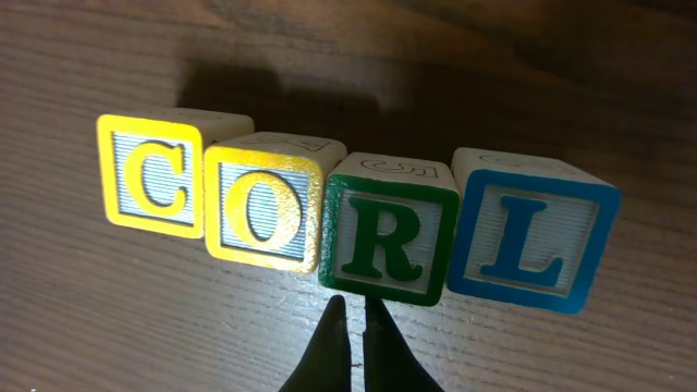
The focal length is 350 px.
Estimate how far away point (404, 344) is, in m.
0.067
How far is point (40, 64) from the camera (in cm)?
12.1
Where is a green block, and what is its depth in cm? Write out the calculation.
Location: (390, 195)
Edges: (323, 215), (452, 237)
Size in pixels = √((452 − 323)² + (237 − 215)²) = 131 px
Actual size ≈ 2.9 cm
Distance from the camera = focal length × actual size ÷ size in pixels = 350 × 2.9 ÷ 131 = 7.7 cm
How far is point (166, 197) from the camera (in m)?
0.090
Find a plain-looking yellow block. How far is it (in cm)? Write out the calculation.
Location: (267, 168)
Edges: (206, 190), (322, 206)
Size in pixels = √((322 − 206)² + (206 − 190)²) = 117 px
Actual size ≈ 2.9 cm
Distance from the camera = focal length × actual size ÷ size in pixels = 350 × 2.9 ÷ 117 = 8.7 cm
